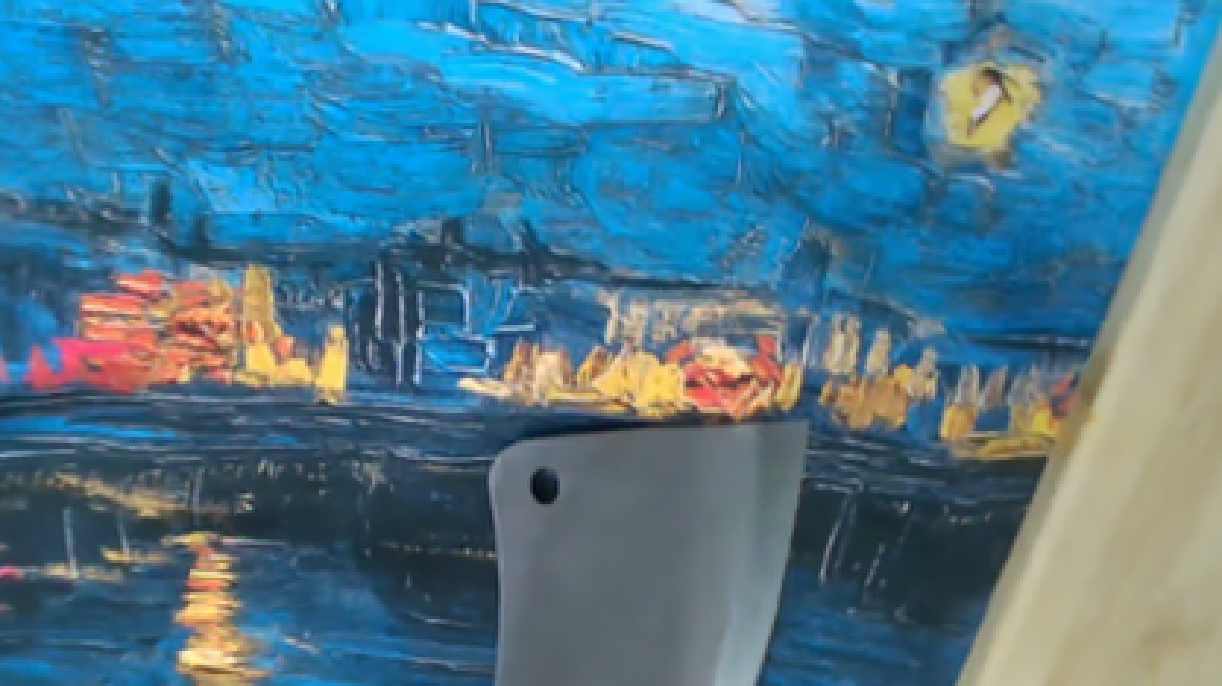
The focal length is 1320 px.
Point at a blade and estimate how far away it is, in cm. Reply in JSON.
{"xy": [643, 511], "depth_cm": 37.2}
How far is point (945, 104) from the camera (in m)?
0.305
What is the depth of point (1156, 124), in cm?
31.0
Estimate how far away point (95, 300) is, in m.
0.334
